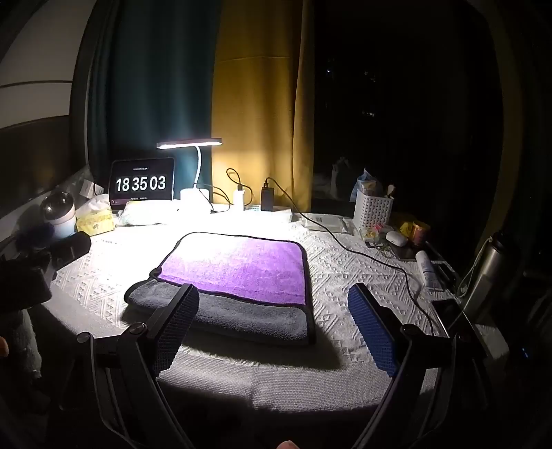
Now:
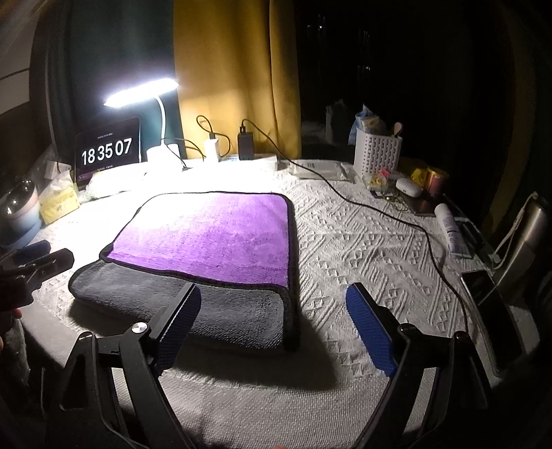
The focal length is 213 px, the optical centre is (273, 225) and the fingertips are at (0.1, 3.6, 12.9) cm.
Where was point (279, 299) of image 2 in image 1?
[302, 312]
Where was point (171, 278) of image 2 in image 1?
[222, 297]
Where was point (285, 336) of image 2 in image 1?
[309, 333]
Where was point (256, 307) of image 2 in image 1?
[287, 317]
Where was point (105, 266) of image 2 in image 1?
[159, 284]
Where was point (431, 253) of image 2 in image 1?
[408, 288]
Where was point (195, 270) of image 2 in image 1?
[238, 293]
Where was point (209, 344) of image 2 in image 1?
[257, 340]
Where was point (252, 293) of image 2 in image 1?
[282, 309]
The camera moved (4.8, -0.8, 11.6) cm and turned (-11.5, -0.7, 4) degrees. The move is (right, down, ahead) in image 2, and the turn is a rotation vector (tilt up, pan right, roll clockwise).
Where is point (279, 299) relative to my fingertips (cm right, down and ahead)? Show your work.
In image 1: (302, 312)
Lens distortion: too large to triangulate
Depth by eye ≈ 20.1 cm
Right of the camera ≈ 0.6 cm
Down from the camera ≈ 7.3 cm
Offset = (right, down, depth) - fingertips = (0.6, 7.3, 20.1) - (0.1, 3.6, 12.9) = (0.5, 3.7, 7.2) cm
Would closing now pinch that exact spot? no
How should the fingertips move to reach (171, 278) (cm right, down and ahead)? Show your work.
In image 1: (222, 297)
Lens distortion: too large to triangulate
Depth by eye ≈ 22.7 cm
Right of the camera ≈ -12.0 cm
Down from the camera ≈ 6.3 cm
Offset = (right, down, depth) - fingertips = (-12.0, 6.3, 22.7) - (0.1, 3.6, 12.9) = (-12.1, 2.7, 9.8) cm
Would closing now pinch that exact spot? no
